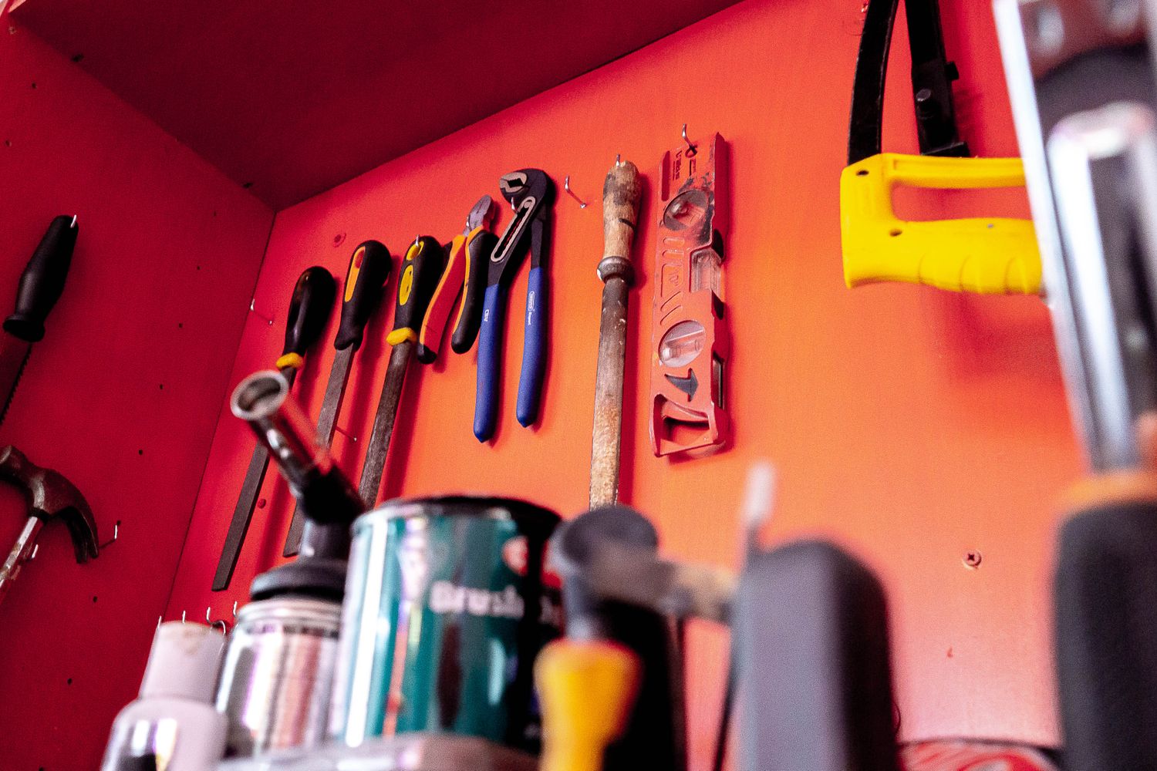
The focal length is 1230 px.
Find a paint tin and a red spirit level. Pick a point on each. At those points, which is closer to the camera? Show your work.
Paint tin: at (446, 620), depth ~ 61.0 cm
Red spirit level: at (689, 303), depth ~ 88.2 cm
Comparison: 61.0 < 88.2
Answer: paint tin
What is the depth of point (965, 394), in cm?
78.6
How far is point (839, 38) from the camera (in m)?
0.954
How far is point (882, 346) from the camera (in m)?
0.828
